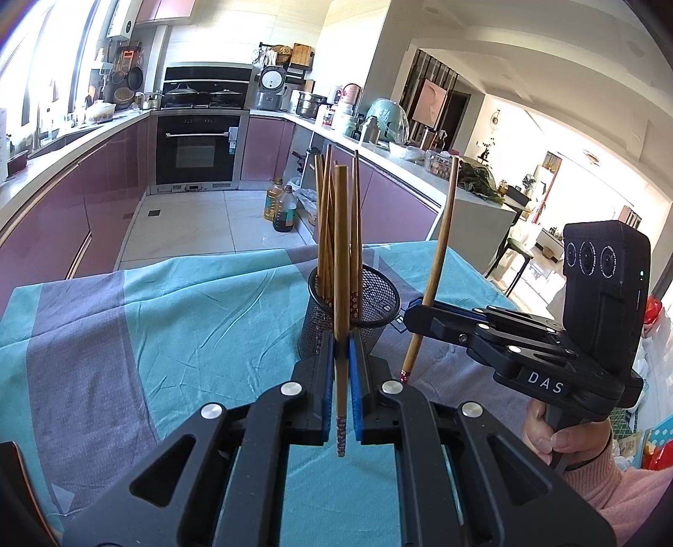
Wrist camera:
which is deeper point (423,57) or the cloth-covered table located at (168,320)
point (423,57)
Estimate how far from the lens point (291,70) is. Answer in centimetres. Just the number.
200.9
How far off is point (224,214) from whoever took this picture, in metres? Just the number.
1.823
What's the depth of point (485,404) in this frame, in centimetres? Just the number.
24.8
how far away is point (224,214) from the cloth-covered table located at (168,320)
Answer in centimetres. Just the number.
180.8
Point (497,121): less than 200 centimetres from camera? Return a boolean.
False
